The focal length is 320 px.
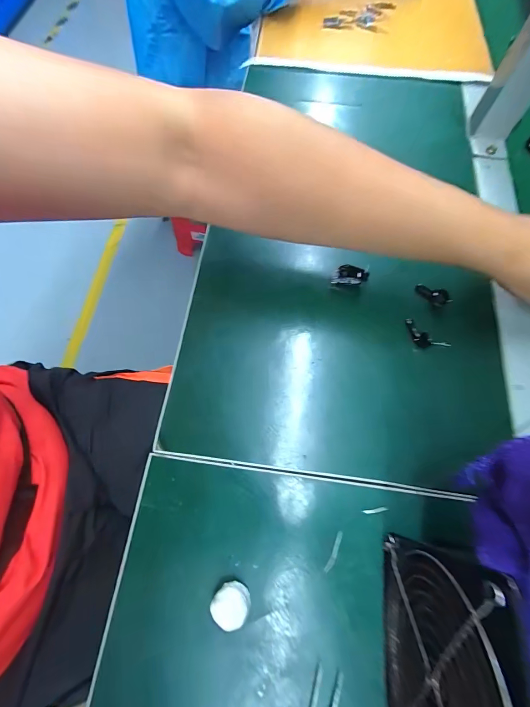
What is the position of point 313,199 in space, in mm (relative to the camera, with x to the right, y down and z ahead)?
(34, -108, 226)

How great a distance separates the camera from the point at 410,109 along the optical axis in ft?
1.475

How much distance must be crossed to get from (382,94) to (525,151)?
0.205 meters

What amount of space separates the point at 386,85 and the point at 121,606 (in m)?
0.652

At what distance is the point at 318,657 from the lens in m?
0.215

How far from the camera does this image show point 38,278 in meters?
1.334

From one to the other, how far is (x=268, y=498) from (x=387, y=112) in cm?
53.3

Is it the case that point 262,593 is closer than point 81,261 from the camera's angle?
Yes

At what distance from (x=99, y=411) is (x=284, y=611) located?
0.939ft

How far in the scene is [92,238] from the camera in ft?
4.761

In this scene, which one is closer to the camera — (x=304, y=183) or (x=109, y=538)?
(x=304, y=183)

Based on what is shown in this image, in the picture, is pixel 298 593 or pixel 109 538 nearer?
pixel 298 593

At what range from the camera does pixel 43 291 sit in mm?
1353

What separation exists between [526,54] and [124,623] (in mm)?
631

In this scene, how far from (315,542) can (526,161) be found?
0.537 meters

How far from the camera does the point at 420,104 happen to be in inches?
17.45

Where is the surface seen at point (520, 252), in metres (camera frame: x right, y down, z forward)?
(0.176, -0.070, 0.221)

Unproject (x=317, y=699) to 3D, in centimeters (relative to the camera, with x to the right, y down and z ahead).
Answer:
(3.3, 22.2, 20.6)

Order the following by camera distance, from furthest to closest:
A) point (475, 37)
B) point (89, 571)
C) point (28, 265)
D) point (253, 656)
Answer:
point (28, 265), point (475, 37), point (89, 571), point (253, 656)

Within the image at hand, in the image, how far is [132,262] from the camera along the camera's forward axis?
138.8 centimetres

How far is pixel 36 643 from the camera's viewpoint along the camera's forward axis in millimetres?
313

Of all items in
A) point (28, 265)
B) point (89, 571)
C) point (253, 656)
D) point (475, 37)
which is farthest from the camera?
point (28, 265)

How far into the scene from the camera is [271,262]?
0.343 m
